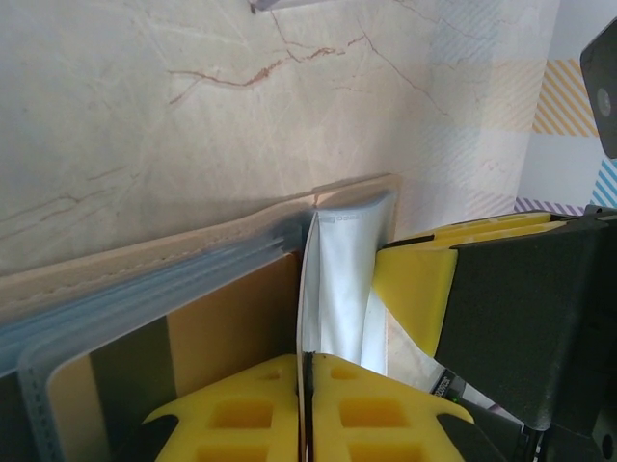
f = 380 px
How far back from the lens is the holder seen at (x=193, y=244)?
(A) 2.0 inches
(B) 7.3 inches
(C) 4.7 inches
(D) 3.1 inches
Answer: D
Is point (x=234, y=172) more in the foreground than point (x=550, y=195)?
(A) Yes
(B) No
Answer: A
is the camera less than 9 inches away from point (x=394, y=156)
(A) Yes
(B) No
Answer: A
